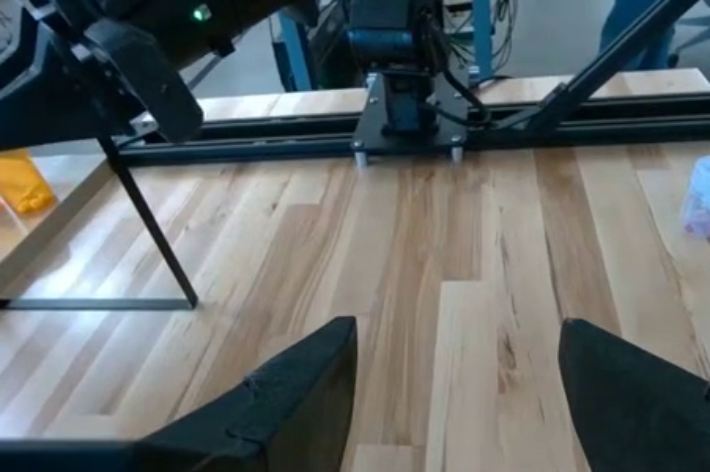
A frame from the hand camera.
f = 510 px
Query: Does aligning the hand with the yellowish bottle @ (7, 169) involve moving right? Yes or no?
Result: No
